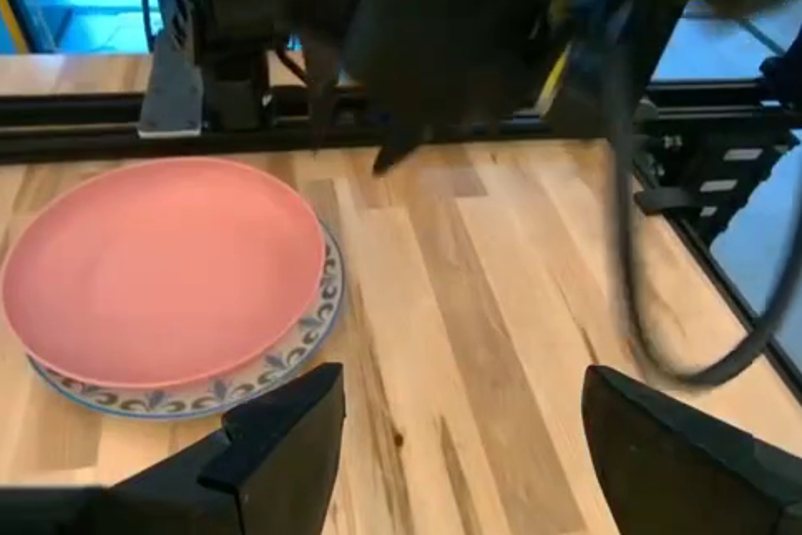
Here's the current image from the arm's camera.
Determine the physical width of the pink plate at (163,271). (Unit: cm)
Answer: 20 cm.
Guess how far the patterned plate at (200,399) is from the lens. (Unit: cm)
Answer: 31 cm.
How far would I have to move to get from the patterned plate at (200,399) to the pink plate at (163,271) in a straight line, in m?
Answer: 0.12 m.
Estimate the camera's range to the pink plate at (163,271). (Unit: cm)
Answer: 39 cm.
